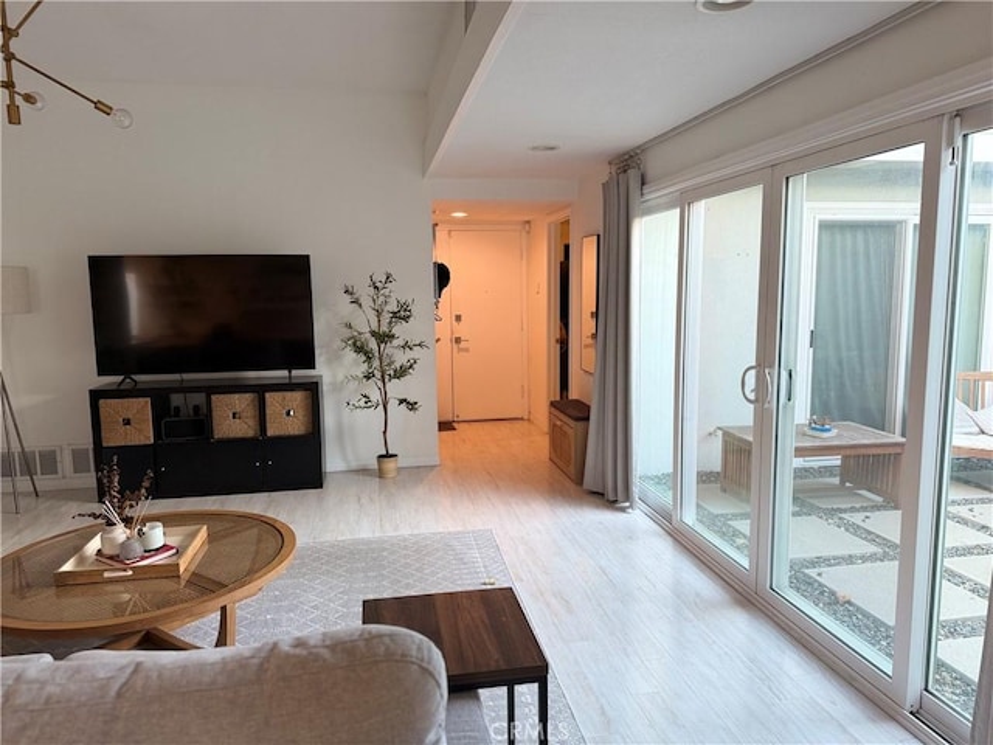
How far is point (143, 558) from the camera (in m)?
2.416
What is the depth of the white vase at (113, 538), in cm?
243.6
